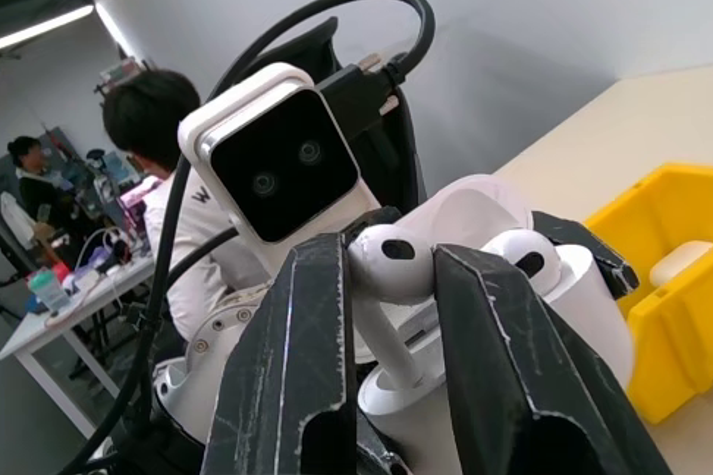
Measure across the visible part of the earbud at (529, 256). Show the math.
Real size ≈ 1.5 cm
Edge pixels: (501, 233), (559, 280)
Size in the image = √((559 − 501)² + (280 − 233)²) = 75 px
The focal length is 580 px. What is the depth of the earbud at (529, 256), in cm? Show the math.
Depth = focal length × real size / size in the image = 580 × 1.5 / 75 = 11.6 cm
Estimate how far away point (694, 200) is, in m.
0.37
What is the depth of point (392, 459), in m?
0.11
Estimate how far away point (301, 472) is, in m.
0.06
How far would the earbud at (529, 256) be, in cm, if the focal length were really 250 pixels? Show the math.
Depth = focal length × real size / size in the image = 250 × 1.5 / 75 = 5.0 cm
